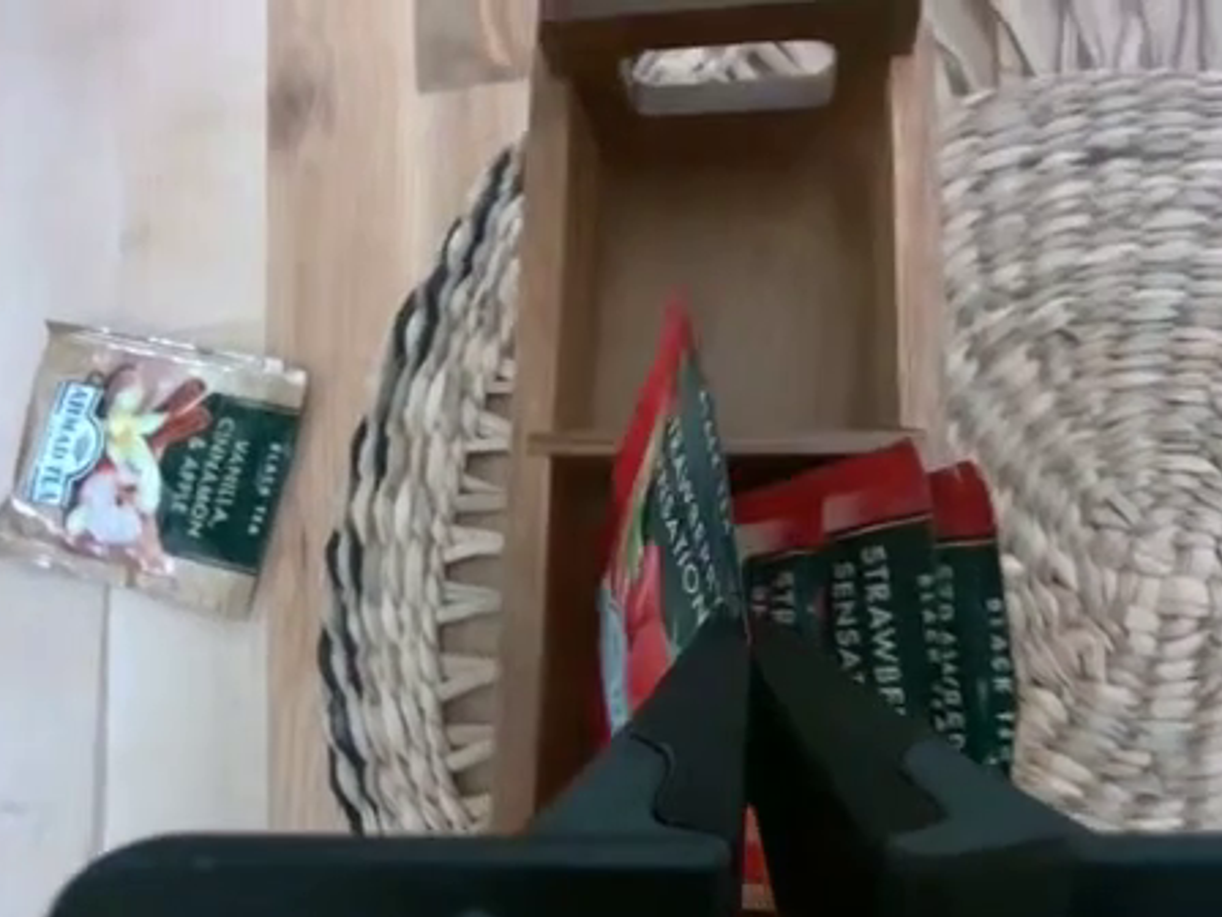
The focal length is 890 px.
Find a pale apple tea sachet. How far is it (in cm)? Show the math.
Pixel: (159, 427)
Endpoints: (115, 584), (179, 344)
Size in the image = √((179 − 115)² + (584 − 344)²) = 248 px
True size ≈ 6.4 cm
Depth = focal length × true size ÷ size in the image = 890 × 6.4 ÷ 248 = 23.0 cm
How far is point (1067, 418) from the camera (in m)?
0.199
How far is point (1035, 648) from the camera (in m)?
0.192
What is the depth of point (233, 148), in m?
0.244
